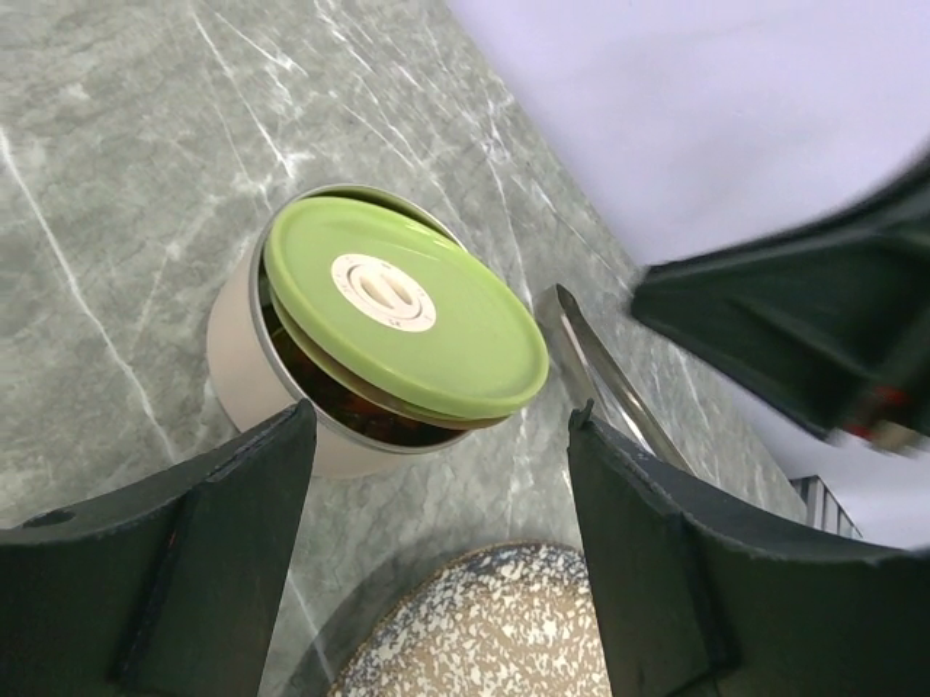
Operator: From where this photo was taken, how far away is the lime-green lid at (x=400, y=311)? (Unit: centimeters) Reply in plain English.
Robot: Measured from the camera, the lime-green lid at (x=400, y=311) is 20.8 cm away.
Operator: is it lined up with the lime-green lid at (x=400, y=311) within 2 cm or not
Answer yes or no.
Robot: no
